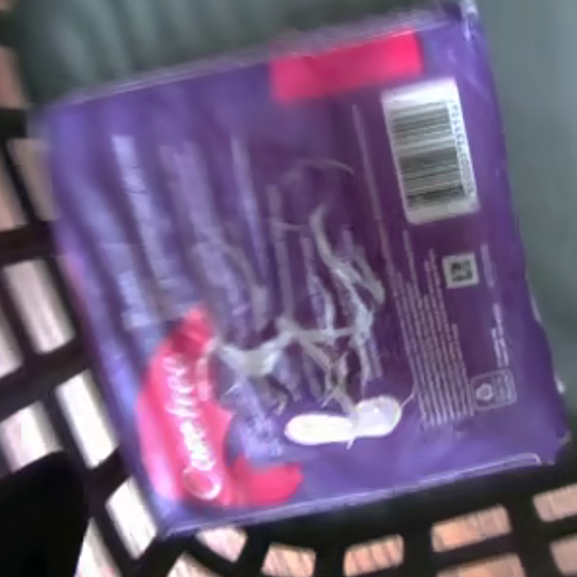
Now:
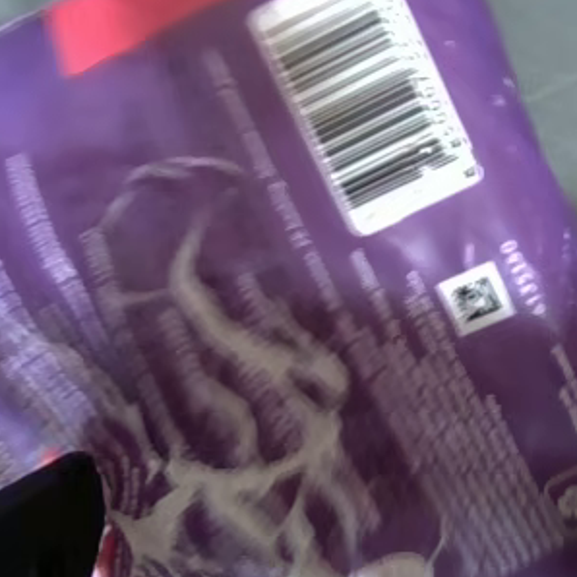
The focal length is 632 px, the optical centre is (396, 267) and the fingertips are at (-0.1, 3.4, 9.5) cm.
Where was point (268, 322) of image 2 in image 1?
[351, 256]
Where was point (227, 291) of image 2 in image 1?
[335, 235]
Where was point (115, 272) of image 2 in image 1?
[282, 210]
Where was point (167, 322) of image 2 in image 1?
[305, 243]
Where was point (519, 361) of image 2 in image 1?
[474, 308]
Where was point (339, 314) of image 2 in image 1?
[388, 261]
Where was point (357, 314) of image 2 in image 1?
[397, 264]
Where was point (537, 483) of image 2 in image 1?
[468, 376]
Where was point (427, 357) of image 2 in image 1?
[427, 294]
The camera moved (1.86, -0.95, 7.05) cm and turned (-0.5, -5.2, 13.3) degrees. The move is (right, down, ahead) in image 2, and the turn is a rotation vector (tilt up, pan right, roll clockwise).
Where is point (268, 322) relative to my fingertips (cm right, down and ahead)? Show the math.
Match in image 1: (351, 256)
Lens distortion: small
With the camera's turn undone = (351, 256) rotated by (0.5, 5.2, -13.3) degrees = (406, 255)
Parallax in x = 406 - 268 = 138 px
Pixels from centre = 406 - 396 = 10 px
Depth = (focal length * move right - pixels from centre * move ahead) / parallax = (632 * 1.86 - 10 * 7.05) / 138 = (1175.52 - 70.5) / 138 = 1105.02 / 138 = 8.0 cm
Right of the camera = (x - centre x) * depth / focal length = (268 - 396) * 8.0 / 632 = -1.6 cm
Down from the camera = (y - centre y) * depth / focal length = (322 - 267) * 8.0 / 632 = 0.7 cm
From the fingertips = (right, down, depth) - fingertips = (-1.6, 0.7, 8.0) - (-0.1, 3.4, 9.5) = (-1.5, -2.7, -1.5) cm
Would closing now pinch that exact spot? no
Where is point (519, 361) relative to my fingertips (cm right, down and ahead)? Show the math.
Match in image 1: (474, 308)
Lens distortion: small
With the camera's turn undone = (474, 308) rotated by (0.5, 5.2, -13.3) degrees = (539, 277)
Parallax in y = 277 - 361 = -84 px
Pixels from centre = 277 - 267 = 10 px
Depth = (focal length * move down - pixels from centre * move ahead) / parallax = (632 * (-0.95) - 10 * 7.05) / (-84) = (-600.4 - 70.5) / (-84) = -670.9 / (-84) = 8.0 cm
Right of the camera = (x - centre x) * depth / focal length = (519 - 396) * 8.0 / 632 = 1.6 cm
Down from the camera = (y - centre y) * depth / focal length = (361 - 267) * 8.0 / 632 = 1.2 cm
From the fingertips = (right, down, depth) - fingertips = (1.6, 1.2, 8.0) - (-0.1, 3.4, 9.5) = (1.7, -2.2, -1.5) cm
Would closing now pinch that exact spot? no
